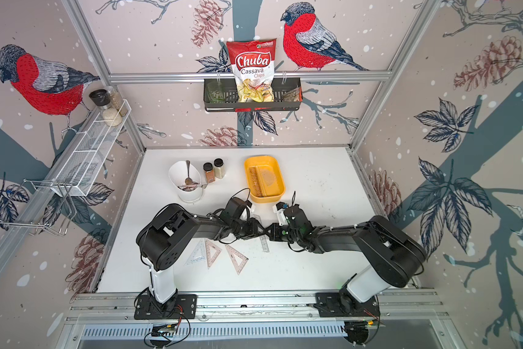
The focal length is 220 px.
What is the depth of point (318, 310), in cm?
73.1
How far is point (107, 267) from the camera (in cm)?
84.6
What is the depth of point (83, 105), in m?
0.836
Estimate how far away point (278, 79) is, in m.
0.923
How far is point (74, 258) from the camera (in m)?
0.776
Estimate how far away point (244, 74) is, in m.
0.843
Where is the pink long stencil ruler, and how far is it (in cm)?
(255, 176), 109.4 cm
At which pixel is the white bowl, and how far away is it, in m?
(192, 193), 0.954 m
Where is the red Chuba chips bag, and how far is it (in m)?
(253, 68), 0.830 m
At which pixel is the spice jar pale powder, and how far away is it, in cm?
(219, 168), 103.6 cm
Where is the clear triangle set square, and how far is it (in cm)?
(193, 259), 85.0 cm
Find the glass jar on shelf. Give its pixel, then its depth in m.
(117, 100), 0.863 m
